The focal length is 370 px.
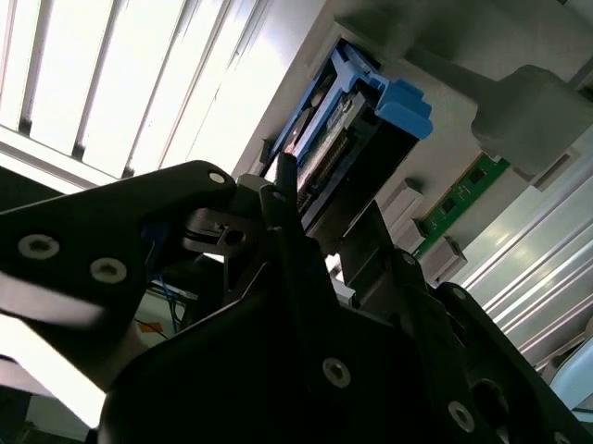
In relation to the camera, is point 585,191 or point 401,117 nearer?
point 401,117

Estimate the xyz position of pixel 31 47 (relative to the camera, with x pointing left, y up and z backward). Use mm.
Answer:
(178, 117, -245)

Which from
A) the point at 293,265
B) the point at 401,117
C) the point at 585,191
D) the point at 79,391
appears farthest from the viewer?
the point at 585,191

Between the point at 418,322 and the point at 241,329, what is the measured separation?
44 mm

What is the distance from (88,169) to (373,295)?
0.877 ft

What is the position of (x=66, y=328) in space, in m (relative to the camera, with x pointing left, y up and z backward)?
(0.040, -0.019, -0.064)

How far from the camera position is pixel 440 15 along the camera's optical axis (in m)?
0.227

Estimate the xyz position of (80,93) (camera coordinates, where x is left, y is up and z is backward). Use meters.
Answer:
(0.155, 0.091, -0.261)

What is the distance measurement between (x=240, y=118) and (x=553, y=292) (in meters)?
0.338

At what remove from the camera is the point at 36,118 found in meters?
0.272

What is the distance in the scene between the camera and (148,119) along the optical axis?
27.1 cm

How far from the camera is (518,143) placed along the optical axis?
0.126 m

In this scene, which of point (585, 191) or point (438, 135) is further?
point (585, 191)

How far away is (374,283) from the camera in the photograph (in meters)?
0.120

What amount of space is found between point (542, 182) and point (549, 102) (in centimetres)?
17.1

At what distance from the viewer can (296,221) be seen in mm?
105

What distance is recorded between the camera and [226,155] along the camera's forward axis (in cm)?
28.5

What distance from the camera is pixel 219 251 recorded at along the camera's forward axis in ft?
0.369

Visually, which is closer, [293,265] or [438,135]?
[293,265]

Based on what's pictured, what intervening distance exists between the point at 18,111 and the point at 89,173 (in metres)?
0.063

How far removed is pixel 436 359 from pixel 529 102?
3.62 inches

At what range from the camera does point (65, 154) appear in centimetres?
28.6

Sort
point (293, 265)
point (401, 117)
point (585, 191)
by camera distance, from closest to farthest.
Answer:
point (293, 265), point (401, 117), point (585, 191)
